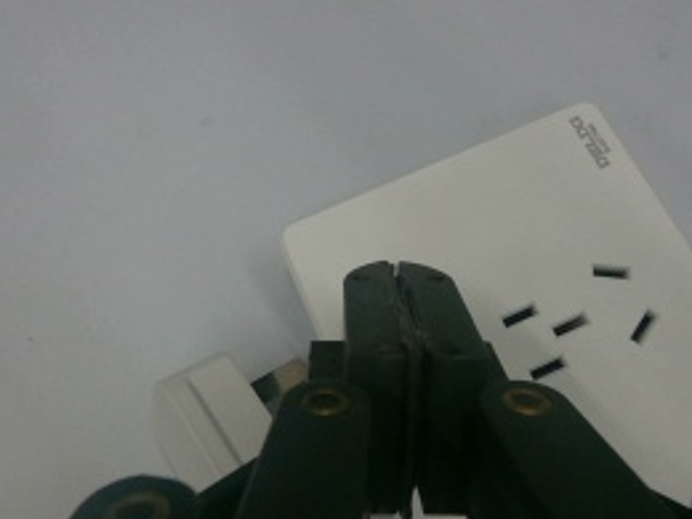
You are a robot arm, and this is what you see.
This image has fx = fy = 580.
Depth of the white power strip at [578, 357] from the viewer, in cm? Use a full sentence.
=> Measured from the camera, the white power strip at [578, 357] is 12.2 cm away.
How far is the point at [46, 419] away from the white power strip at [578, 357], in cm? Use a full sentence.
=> The point at [46, 419] and the white power strip at [578, 357] sit about 13.2 cm from each other.
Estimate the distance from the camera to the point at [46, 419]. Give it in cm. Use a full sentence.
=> Seen from the camera, the point at [46, 419] lies at a depth of 14.9 cm.
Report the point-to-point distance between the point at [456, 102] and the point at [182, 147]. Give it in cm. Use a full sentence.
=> A straight line from the point at [456, 102] to the point at [182, 147] would be 8.2 cm long.
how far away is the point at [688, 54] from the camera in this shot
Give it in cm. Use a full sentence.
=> The point at [688, 54] sits 17.2 cm from the camera.
